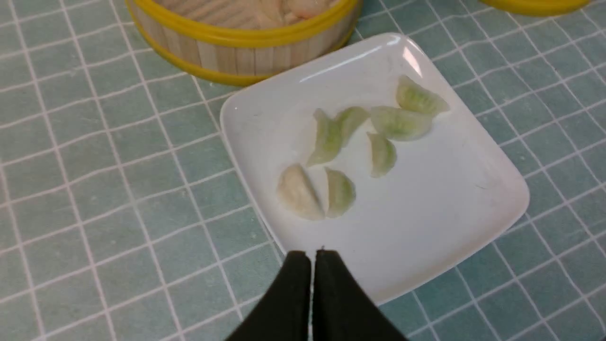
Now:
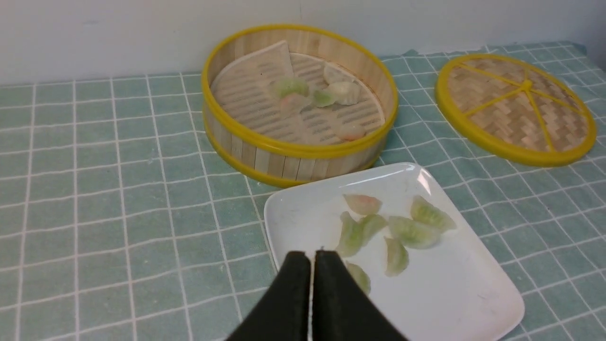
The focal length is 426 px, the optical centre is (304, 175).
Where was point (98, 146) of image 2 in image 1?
[5, 61]
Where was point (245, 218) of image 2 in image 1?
[201, 131]
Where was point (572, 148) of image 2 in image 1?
out of view
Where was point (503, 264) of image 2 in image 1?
[503, 145]
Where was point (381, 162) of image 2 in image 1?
[358, 35]
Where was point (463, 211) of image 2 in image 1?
[456, 86]
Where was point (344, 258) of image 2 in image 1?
[323, 164]
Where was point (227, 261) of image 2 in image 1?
[188, 185]
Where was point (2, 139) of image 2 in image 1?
out of view
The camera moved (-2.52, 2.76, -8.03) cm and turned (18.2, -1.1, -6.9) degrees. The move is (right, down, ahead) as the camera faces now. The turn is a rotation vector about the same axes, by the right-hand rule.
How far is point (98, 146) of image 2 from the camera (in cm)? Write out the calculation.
Match in image 1: (5, 61)
Lens distortion: small
Without the rotation = (5, 61) rotated by (-18.2, 1.1, 6.9) degrees = (37, 167)
Shift in x = 37 - 98 = -61 px
Pixels from centre = 37 - 304 = -267 px
Depth = (focal length · move right - pixels from centre · move ahead) / shift = (426 · (-2.52) - (-267) · (-8.03)) / (-61) = (-1073.52 - 2144.01) / (-61) = -3217.53 / (-61) = 52.7 cm
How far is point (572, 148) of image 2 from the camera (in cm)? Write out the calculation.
Match in image 1: out of view, so can't triangulate
Depth ≈ 64.2 cm
